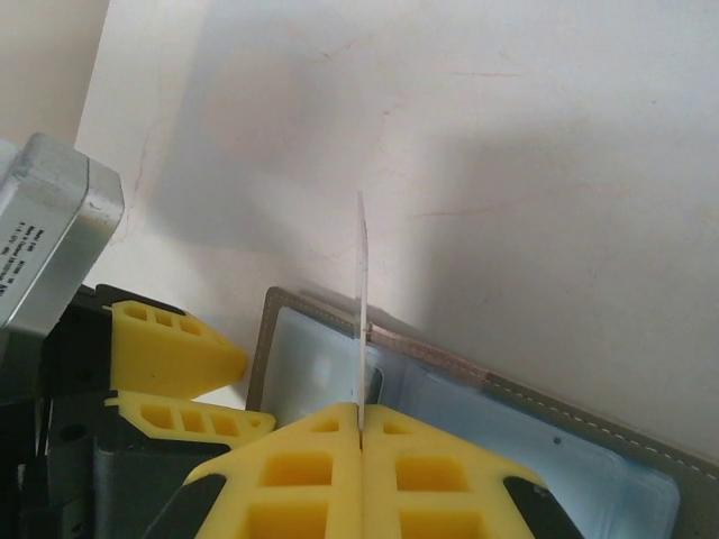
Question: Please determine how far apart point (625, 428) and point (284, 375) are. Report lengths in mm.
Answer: 116 mm

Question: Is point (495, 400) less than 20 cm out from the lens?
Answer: Yes

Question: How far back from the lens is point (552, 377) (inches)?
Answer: 4.5 in

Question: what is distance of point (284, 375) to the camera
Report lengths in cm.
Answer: 17.3 cm

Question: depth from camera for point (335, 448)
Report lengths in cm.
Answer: 7.2 cm

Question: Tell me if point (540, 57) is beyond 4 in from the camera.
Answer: Yes

